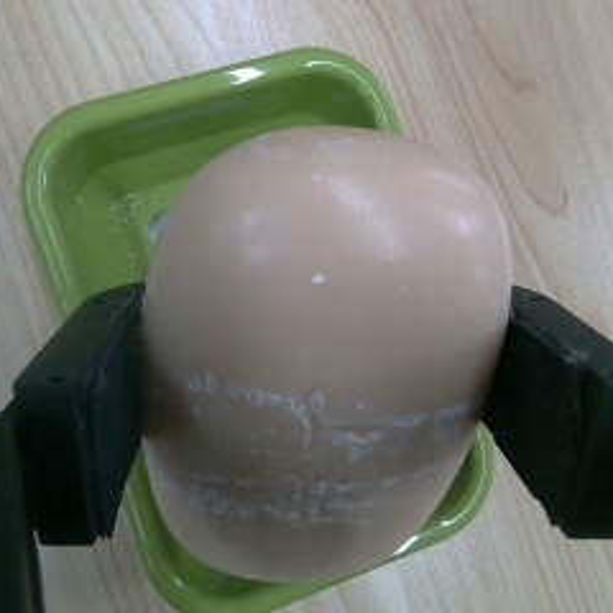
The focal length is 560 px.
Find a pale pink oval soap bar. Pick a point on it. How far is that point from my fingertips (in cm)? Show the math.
Where the fingertips would meet: at (323, 338), depth ~ 11.2 cm
Pale pink oval soap bar: at (328, 287), depth ~ 7.4 cm
Ahead = object depth - fingertip depth = 7.4 - 11.2 = -3.8 cm
Right of the fingertips ~ -0.2 cm
Down from the fingertips ~ -0.9 cm
Straight-line distance = sqrt(ahead**2 + right**2 + down**2) = sqrt((-3.8)**2 + (-0.2)**2 + (-0.9)**2) = 3.9 cm
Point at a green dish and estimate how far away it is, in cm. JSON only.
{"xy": [116, 151], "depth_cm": 14.0}
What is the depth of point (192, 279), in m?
0.078
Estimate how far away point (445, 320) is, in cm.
7.8
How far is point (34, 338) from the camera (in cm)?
15.7
